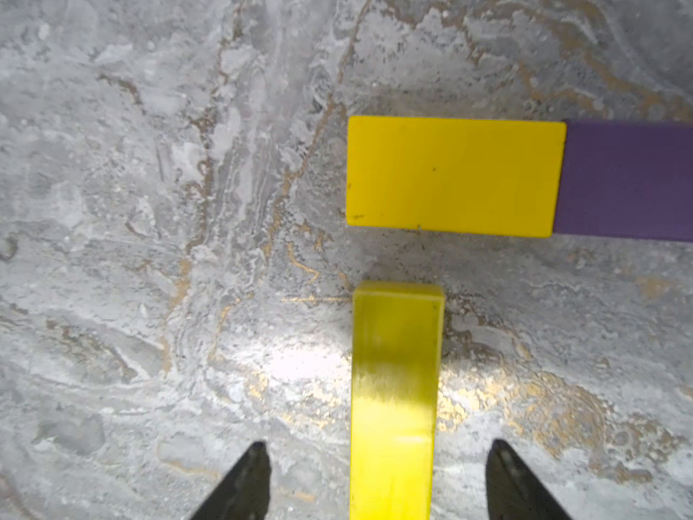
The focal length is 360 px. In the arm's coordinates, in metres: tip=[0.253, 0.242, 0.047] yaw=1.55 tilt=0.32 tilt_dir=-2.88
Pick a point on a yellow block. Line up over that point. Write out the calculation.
Yellow block: pixel (395, 416)
Where the gripper would land: (391, 406)
Error right in the image ~ 0.002 m
Error up in the image ~ -0.004 m
Image right, in the arm's axes = (cos(yaw), sin(yaw)) = (cos(1.55), sin(1.55)) = (0.021, 1.000)
Image up, in the arm's axes = (-sin(yaw), cos(yaw)) = (-1.000, 0.021)
Move = error right * image right + error up * image up = 0.002 * (0.021, 1.000) + (-0.004) * (-1.000, 0.021) = (0.004, 0.002) m
New position = tip + move = (0.253, 0.242) + (0.004, 0.002) = (0.257, 0.244) m
Length of the move = sqrt(0.004**2 + 0.002**2) = 0.004 m
Lined up already (within 0.02 m)? 0.004 < 0.02, so yes
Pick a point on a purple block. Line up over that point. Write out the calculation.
Purple block: pixel (674, 183)
Where the gripper would land: (391, 406)
Error right in the image ~ 0.078 m
Error up in the image ~ 0.068 m
Image right, in the arm's axes = (cos(yaw), sin(yaw)) = (cos(1.55), sin(1.55)) = (0.021, 1.000)
Image up, in the arm's axes = (-sin(yaw), cos(yaw)) = (-1.000, 0.021)
Move = error right * image right + error up * image up = 0.078 * (0.021, 1.000) + 0.068 * (-1.000, 0.021) = (-0.066, 0.079) m
New position = tip + move = (0.253, 0.242) + (-0.066, 0.079) = (0.187, 0.321) m
Length of the move = sqrt((-0.066)**2 + 0.079**2) = 0.103 m
Lined up already (within 0.02 m)? 0.103 >= 0.02, so no
